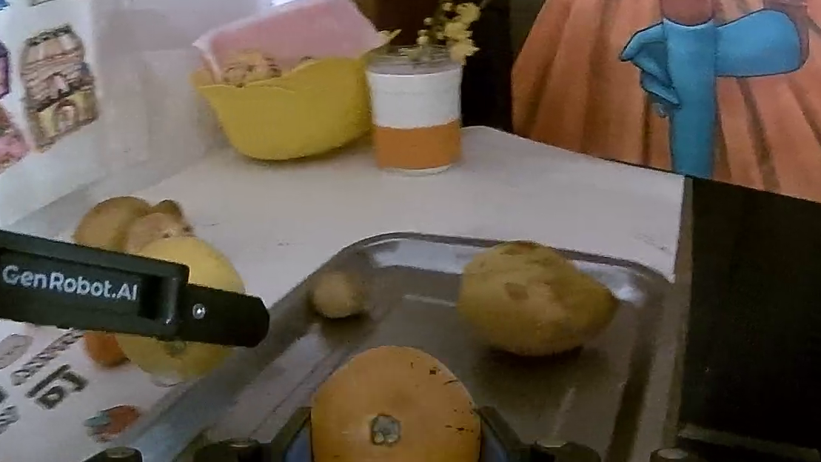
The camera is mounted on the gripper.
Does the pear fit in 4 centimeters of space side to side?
no

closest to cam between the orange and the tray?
The orange, it seems.

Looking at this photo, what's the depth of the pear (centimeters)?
The depth is 23.1 centimeters.

